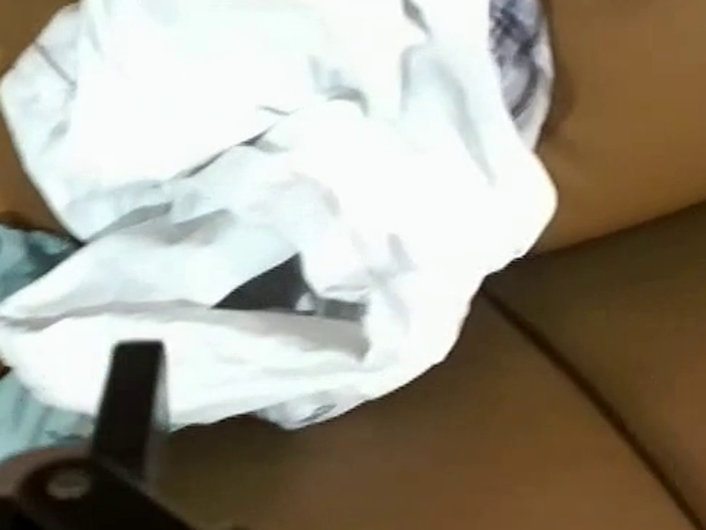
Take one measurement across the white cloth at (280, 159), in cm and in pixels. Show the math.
Real size ≈ 26.4 cm
Edge pixels: (37, 185), (520, 135)
Apparent size = √((520 - 37)² + (185 - 135)²) = 486 px
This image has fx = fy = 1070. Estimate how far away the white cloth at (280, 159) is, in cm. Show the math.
Distance = focal length × real size / apparent size = 1070 × 26.4 / 486 = 58.1 cm
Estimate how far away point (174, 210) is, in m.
0.585
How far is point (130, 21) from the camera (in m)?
0.529
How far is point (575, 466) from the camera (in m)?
0.729
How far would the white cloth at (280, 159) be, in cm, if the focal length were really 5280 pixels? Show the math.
Distance = focal length × real size / apparent size = 5280 × 26.4 / 486 = 286.8 cm
